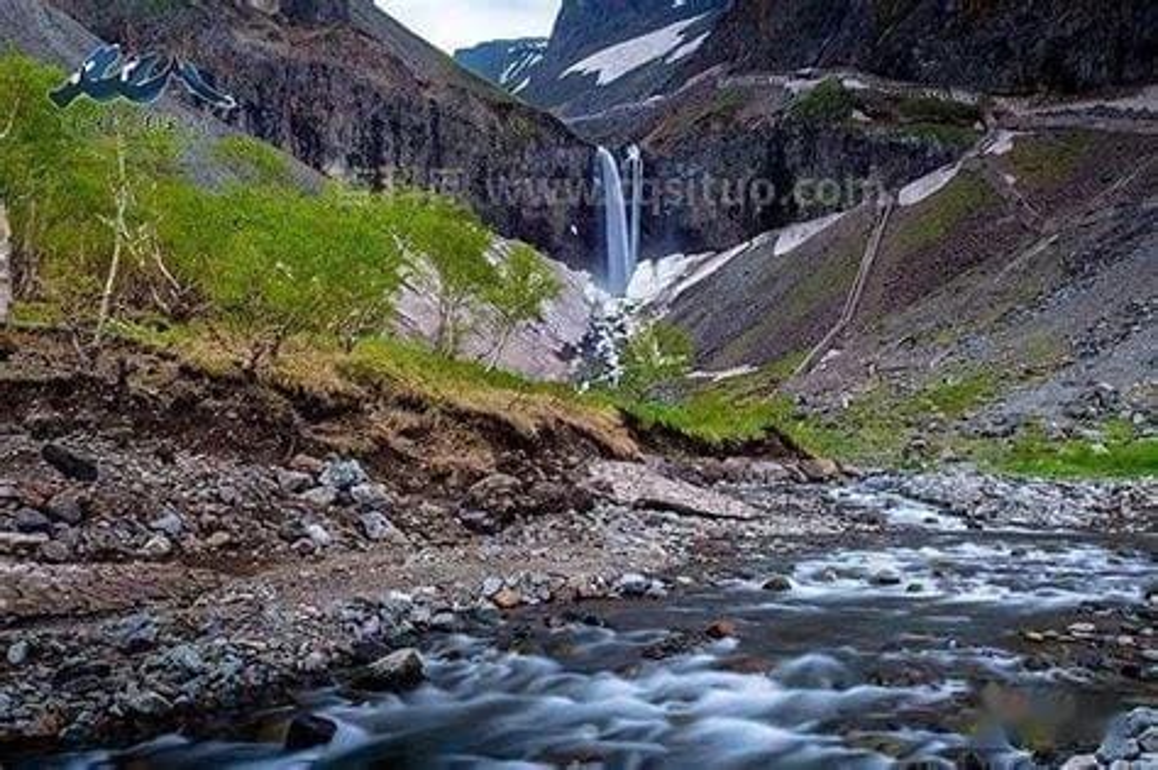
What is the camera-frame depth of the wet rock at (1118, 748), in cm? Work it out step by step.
Opposite edges: (1096, 754), (1139, 746)
Actual size across the view ≈ 33.3 cm
Size in the image = √((1139 - 1096)² + (754 - 746)²) = 44 px
Focal length ≈ 1090 px
Depth = focal length · actual size / size in the image = 1090 · 33.3 / 44 = 824.9 cm
